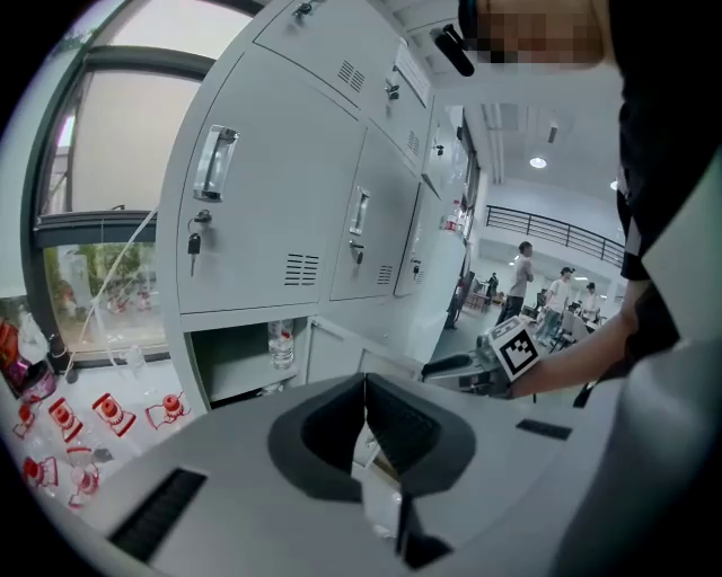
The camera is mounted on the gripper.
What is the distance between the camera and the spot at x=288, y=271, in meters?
0.298 m
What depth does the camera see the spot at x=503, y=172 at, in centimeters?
375.3 cm
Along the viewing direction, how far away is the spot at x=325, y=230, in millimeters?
329 mm
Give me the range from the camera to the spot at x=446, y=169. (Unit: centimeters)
65.9 cm
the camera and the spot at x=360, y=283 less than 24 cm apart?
no
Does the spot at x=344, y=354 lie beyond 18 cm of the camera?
yes
